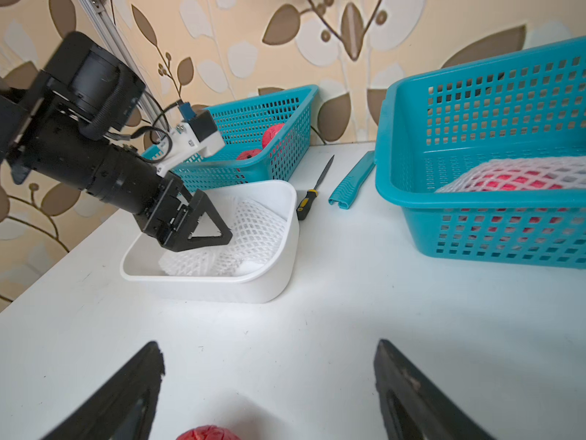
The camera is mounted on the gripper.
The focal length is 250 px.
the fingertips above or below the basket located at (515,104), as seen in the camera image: Below.
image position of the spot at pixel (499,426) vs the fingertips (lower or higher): Lower.
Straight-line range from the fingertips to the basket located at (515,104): 0.432 m.
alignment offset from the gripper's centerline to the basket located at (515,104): 0.321 m right / 0.066 m up.
